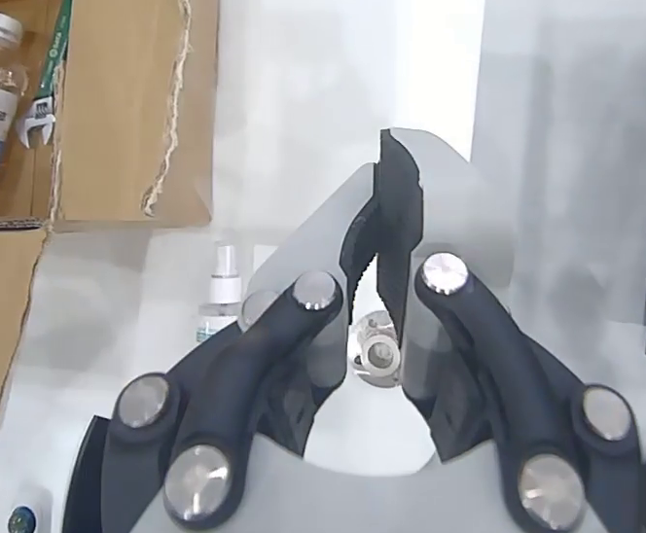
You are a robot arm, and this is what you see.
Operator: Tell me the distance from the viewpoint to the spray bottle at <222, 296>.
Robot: The camera is 37.8 centimeters from the spray bottle at <222, 296>.
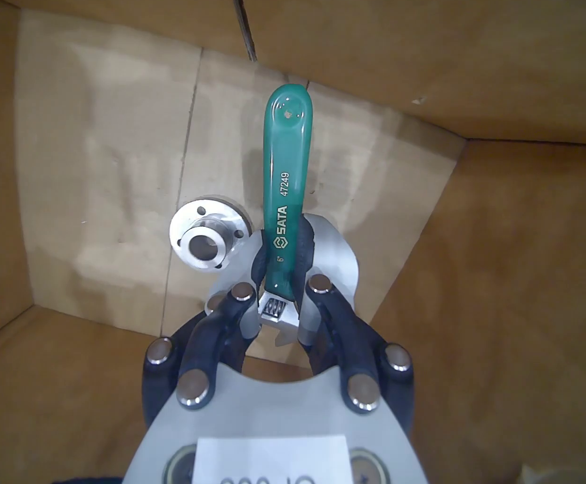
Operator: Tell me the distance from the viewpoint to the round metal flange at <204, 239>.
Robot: The camera is 14.6 centimeters from the round metal flange at <204, 239>.
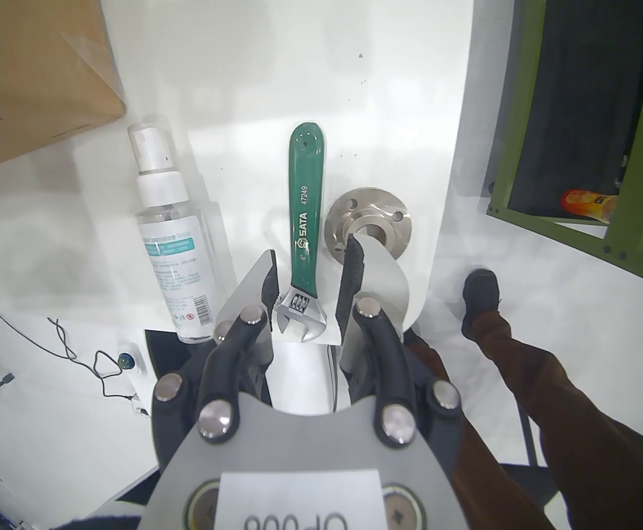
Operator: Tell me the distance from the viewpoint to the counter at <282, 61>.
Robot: The camera is 13.4 centimeters from the counter at <282, 61>.
